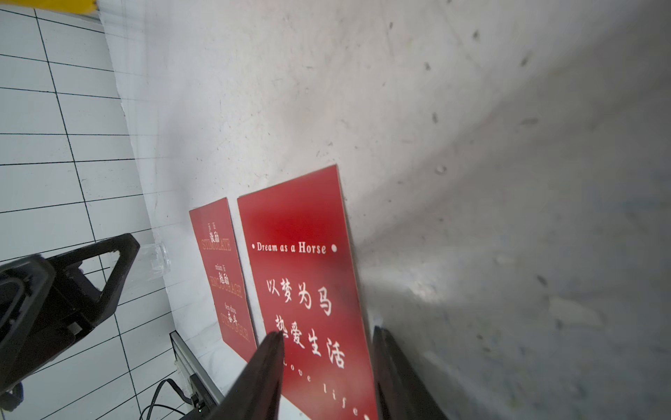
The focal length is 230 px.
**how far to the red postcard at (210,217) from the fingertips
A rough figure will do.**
17 centimetres.

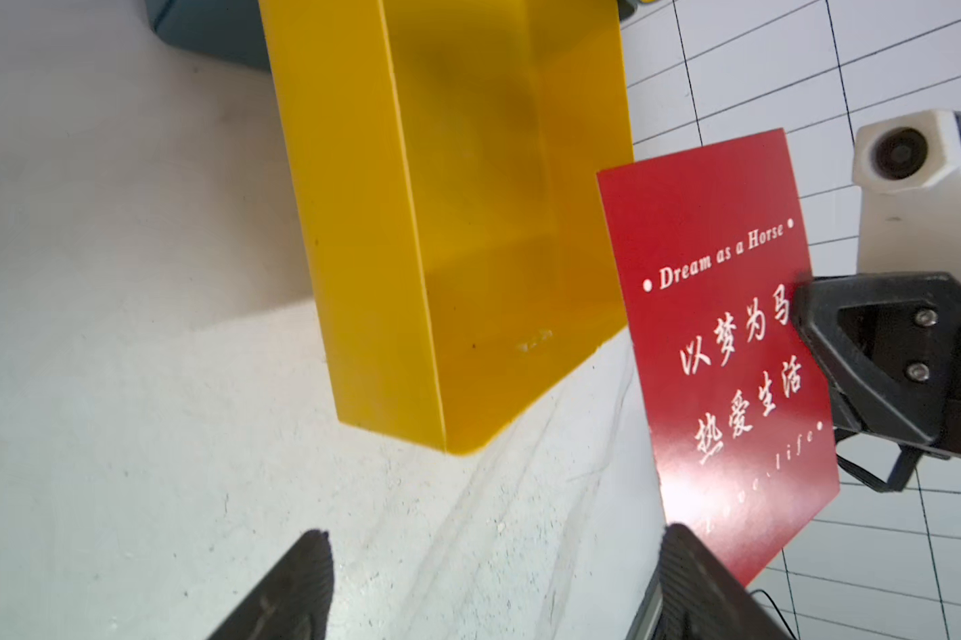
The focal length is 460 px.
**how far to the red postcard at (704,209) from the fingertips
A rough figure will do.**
11 centimetres.

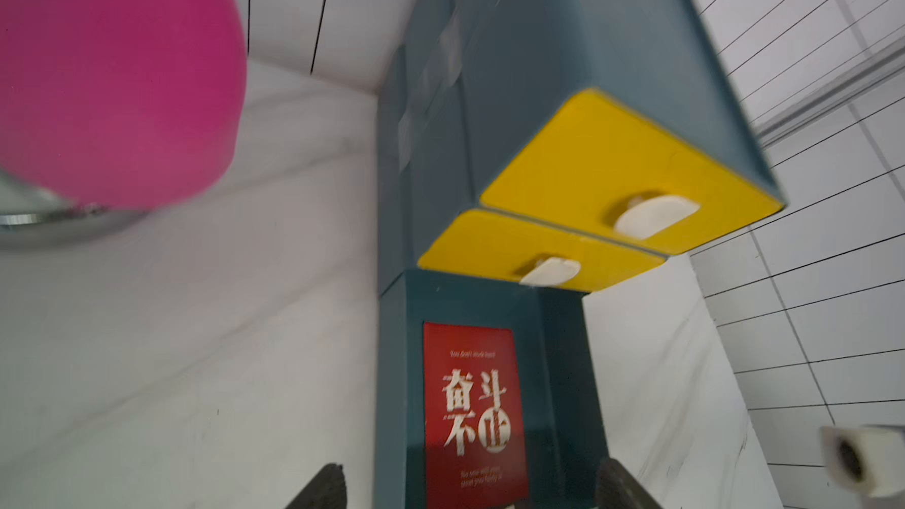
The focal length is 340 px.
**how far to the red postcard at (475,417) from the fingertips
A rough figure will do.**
21 centimetres.

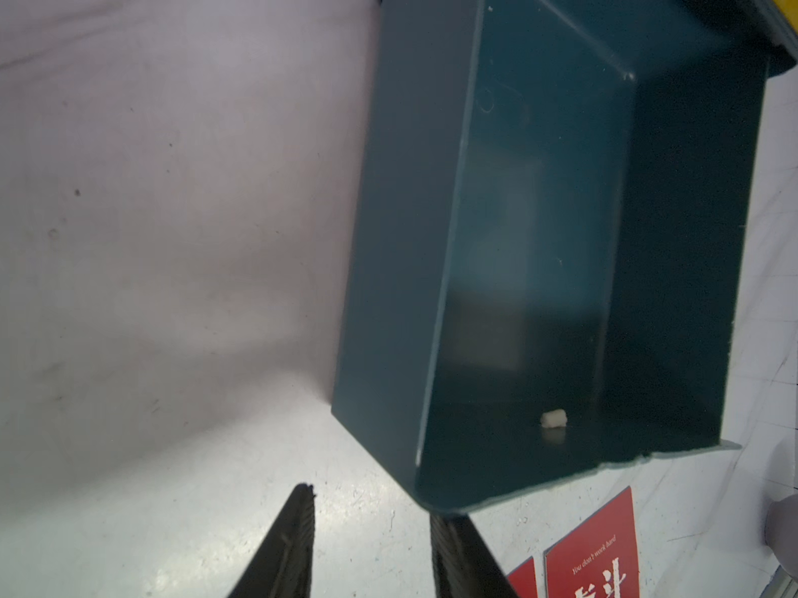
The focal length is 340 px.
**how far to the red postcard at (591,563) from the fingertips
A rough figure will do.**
23 centimetres.

